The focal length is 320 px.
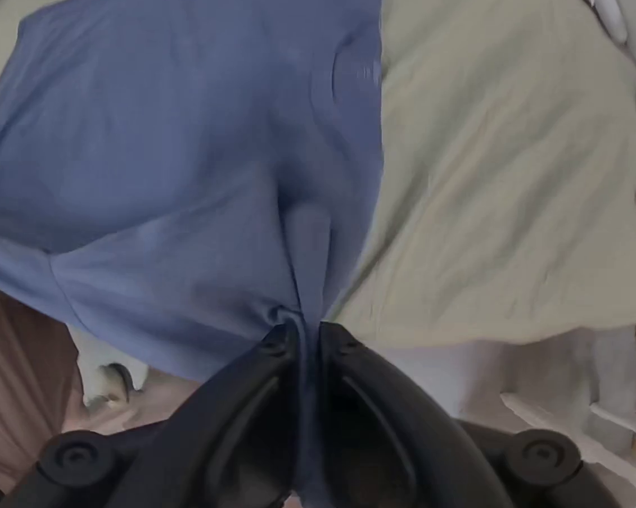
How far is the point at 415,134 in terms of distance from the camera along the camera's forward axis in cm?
22.5

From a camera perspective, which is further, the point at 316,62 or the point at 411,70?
the point at 411,70

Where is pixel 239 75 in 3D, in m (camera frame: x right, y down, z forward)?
(-0.060, -0.135, 0.212)

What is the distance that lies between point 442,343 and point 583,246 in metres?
0.142

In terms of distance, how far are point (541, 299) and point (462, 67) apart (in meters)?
0.204

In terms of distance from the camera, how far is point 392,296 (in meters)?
0.213

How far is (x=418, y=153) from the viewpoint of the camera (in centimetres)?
22.3

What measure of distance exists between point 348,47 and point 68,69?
0.305 metres

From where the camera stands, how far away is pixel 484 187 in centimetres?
21.6

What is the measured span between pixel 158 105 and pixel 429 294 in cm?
25.2

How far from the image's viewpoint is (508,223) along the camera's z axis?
212 mm

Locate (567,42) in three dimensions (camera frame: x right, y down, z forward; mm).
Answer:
(277, -211, 221)

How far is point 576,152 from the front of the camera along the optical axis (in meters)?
0.210

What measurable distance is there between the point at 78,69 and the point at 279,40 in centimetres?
22.8

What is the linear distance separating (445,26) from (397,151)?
0.491 ft

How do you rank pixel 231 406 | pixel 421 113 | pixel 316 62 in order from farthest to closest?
pixel 421 113 → pixel 316 62 → pixel 231 406

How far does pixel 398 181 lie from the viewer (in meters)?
0.222

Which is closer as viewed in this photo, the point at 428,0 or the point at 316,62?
the point at 316,62

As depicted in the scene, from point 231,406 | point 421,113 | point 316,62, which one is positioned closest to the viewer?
point 231,406

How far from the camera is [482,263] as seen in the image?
211 mm

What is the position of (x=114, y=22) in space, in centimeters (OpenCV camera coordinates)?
(-22.9, -24.7, 23.8)

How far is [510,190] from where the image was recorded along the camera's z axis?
214mm
